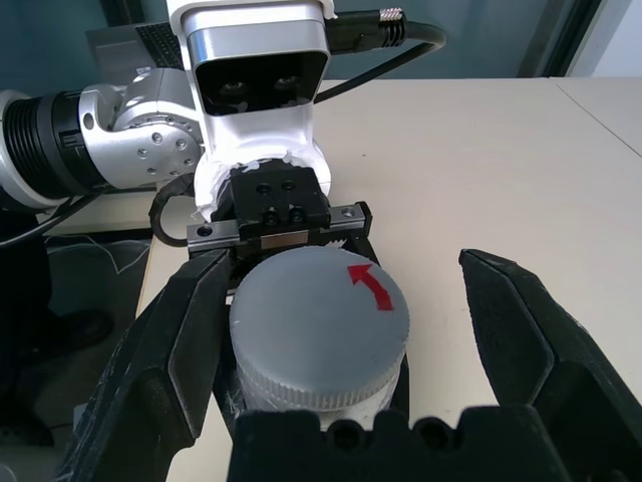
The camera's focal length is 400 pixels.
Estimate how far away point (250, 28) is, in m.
0.136
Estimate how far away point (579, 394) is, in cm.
7.3
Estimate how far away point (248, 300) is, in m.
0.108
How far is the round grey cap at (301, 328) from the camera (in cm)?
10.4
